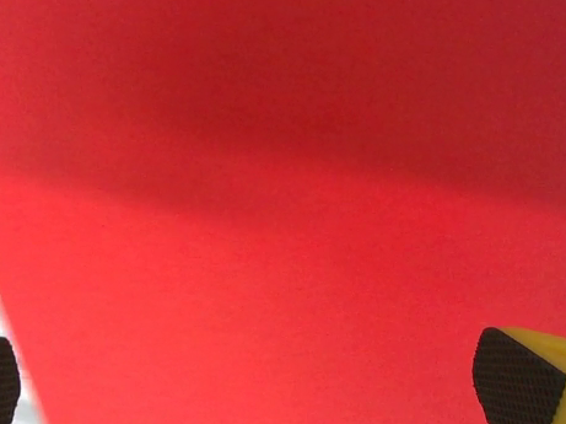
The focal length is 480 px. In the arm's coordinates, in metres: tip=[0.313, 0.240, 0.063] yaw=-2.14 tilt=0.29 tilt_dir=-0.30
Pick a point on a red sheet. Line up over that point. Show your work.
Red sheet: at (287, 198)
Spot straight below the gripper: (256, 266)
Error right in the picture ≈ 0.010 m
Error up in the picture ≈ 0.020 m
Picture right, in the arm's axes = (cos(yaw), sin(yaw)) = (cos(-2.14), sin(-2.14)) = (-0.539, -0.842)
Picture up, in the arm's axes = (-sin(yaw), cos(yaw)) = (0.842, -0.539)
Move = error right * picture right + error up * picture up = 0.010 * (-0.539, -0.842) + 0.020 * (0.842, -0.539) = (0.011, -0.019) m
New position = tip + move = (0.313, 0.240) + (0.011, -0.019) = (0.324, 0.221) m
Length of the move = sqrt(0.011^2 + (-0.019)^2) = 0.022 m
Lined up already (within 0.02 m)? 0.022 >= 0.02, so no
